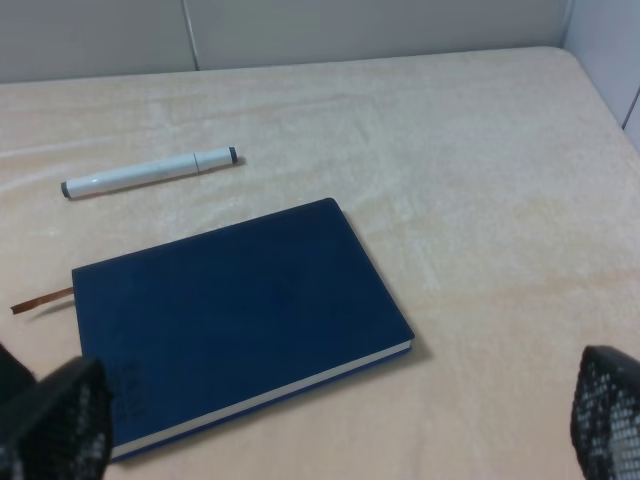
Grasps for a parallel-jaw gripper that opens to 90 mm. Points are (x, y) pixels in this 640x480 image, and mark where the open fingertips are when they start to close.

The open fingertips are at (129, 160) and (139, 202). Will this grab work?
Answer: Yes

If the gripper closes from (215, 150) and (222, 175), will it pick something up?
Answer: No

